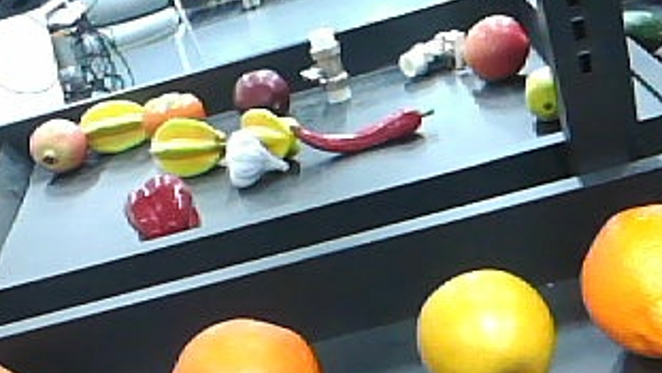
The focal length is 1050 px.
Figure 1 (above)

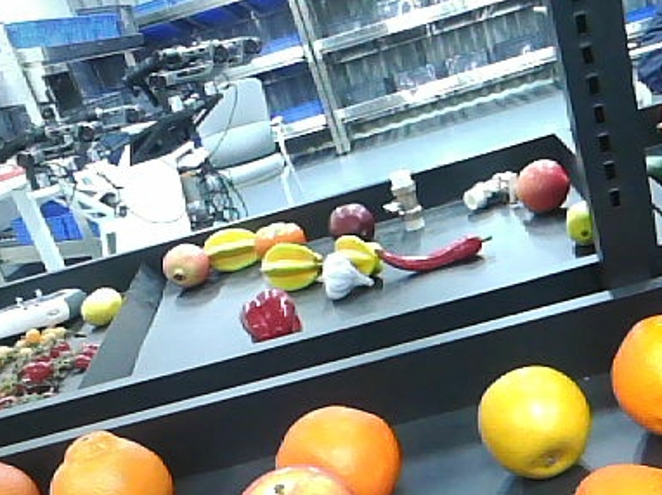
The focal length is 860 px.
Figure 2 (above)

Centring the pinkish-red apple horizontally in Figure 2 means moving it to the left.
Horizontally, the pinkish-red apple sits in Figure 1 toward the right.
